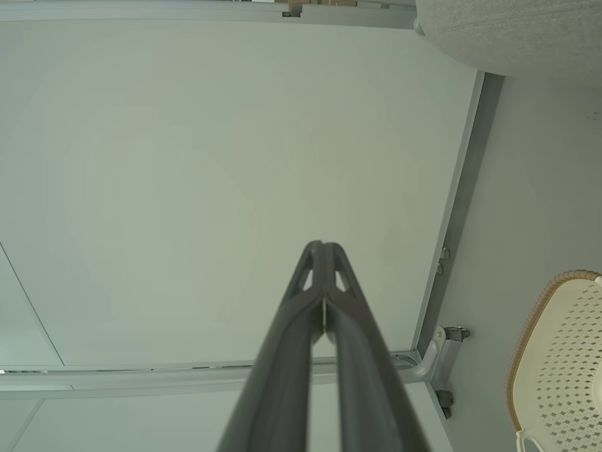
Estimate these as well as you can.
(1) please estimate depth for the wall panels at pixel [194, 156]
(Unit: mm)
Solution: 724 mm
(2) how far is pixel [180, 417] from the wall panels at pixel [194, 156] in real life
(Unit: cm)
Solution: 69.6 cm
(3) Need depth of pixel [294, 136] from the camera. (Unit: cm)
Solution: 71.2 cm
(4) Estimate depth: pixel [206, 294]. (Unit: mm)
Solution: 904 mm
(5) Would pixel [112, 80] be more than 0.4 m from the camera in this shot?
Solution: yes
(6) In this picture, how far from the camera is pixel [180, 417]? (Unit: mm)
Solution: 842 mm
